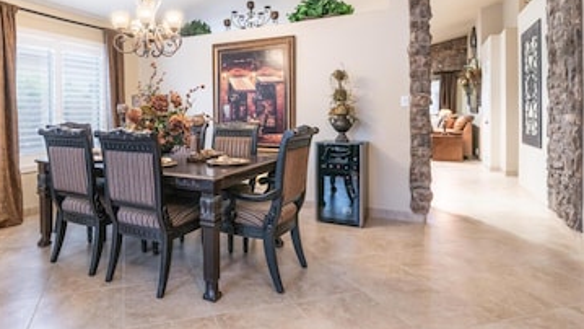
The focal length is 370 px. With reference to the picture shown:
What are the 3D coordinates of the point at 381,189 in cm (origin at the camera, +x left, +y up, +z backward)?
(-92, -23, -437)

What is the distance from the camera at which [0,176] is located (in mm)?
3396

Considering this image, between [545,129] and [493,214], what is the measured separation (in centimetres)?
133

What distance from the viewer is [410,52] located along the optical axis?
404 cm

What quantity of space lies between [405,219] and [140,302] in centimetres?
290

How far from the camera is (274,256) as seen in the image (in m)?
2.53

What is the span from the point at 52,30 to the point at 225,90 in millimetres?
2317

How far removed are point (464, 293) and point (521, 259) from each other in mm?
919

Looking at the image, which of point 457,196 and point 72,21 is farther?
point 457,196

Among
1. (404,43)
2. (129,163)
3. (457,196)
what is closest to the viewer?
(129,163)

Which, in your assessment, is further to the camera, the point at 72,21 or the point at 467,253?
the point at 72,21

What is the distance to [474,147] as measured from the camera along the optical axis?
9.60 metres

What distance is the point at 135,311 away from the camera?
2224 mm

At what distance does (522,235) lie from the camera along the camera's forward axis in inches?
155

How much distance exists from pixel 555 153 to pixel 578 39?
1.19 m

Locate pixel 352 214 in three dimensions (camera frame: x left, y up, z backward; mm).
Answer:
(-562, -472, -4097)

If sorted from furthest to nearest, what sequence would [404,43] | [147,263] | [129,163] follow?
[404,43]
[147,263]
[129,163]

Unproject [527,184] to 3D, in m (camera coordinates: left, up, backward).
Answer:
(-3.12, -0.20, -5.83)

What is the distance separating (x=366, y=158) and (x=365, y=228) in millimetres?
750

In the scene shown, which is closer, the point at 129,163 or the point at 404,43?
the point at 129,163

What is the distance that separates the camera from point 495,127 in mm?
7386

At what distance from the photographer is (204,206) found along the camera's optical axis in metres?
2.36

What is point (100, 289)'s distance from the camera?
96.6 inches
